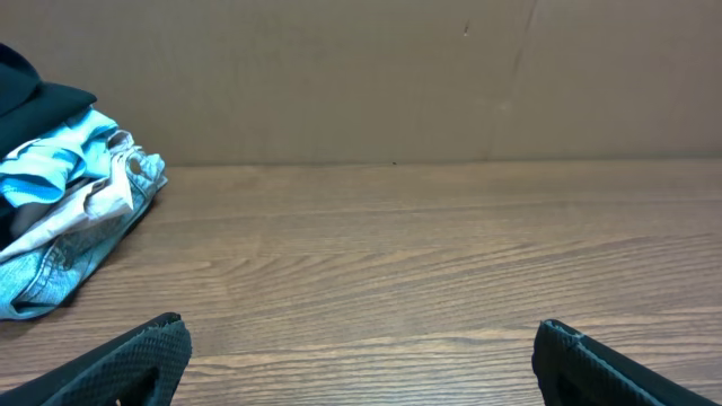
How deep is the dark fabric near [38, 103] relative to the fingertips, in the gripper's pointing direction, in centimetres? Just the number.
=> 26.0
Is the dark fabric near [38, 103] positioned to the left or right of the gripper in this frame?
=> left
